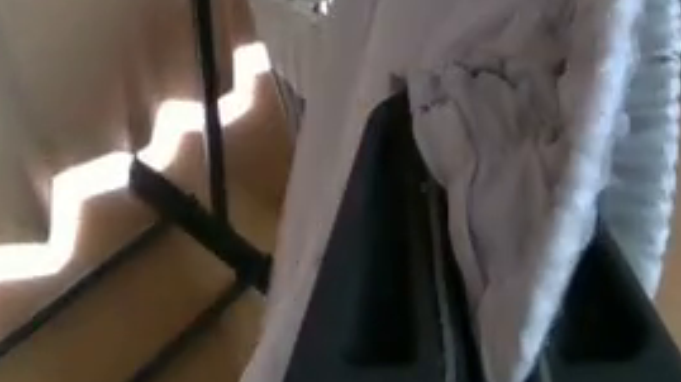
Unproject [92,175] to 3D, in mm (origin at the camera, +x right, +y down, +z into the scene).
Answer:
(-366, -25, 1254)

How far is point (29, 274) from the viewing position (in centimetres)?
118.3

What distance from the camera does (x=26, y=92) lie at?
1.07 meters

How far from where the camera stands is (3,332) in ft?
3.70

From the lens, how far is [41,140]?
1132 millimetres

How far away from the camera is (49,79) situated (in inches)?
42.90

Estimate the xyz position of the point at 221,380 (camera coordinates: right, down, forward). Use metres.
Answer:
(-0.153, 0.245, 1.106)

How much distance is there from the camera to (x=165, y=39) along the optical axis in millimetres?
1211

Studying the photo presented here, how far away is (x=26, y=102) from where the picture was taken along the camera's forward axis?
107.4 centimetres

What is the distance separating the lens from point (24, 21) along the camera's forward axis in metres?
1.01

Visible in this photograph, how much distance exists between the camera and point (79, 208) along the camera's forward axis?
1251 millimetres
